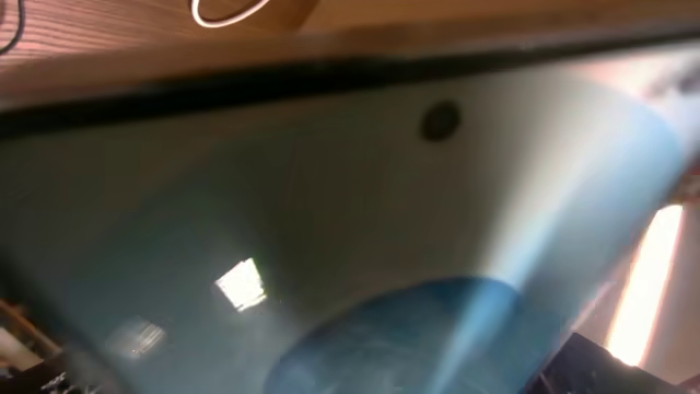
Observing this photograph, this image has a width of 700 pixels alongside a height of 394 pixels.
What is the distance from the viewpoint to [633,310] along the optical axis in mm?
1952

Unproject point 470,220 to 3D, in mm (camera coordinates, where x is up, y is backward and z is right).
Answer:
(-4, -60, 20)

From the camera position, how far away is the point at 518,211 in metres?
0.061

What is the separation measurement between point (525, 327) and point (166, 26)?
544 mm

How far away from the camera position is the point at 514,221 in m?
0.061

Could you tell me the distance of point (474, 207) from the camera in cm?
5.9

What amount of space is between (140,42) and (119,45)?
0.029 m

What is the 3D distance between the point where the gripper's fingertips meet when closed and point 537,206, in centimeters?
5.8

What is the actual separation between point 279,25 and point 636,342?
2.422m

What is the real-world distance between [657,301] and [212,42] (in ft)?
8.127

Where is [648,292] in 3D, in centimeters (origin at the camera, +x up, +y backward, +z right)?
(-52.3, -193.3, 164.1)

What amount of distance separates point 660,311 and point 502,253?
2604mm

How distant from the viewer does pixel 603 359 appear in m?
0.065

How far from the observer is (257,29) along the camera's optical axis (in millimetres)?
655

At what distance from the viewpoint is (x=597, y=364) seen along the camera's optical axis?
0.215 ft

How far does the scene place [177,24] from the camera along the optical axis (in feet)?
1.560

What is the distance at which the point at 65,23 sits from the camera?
34.7 cm

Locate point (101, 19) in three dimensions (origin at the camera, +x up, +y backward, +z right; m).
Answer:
(0.192, -0.375, -0.267)
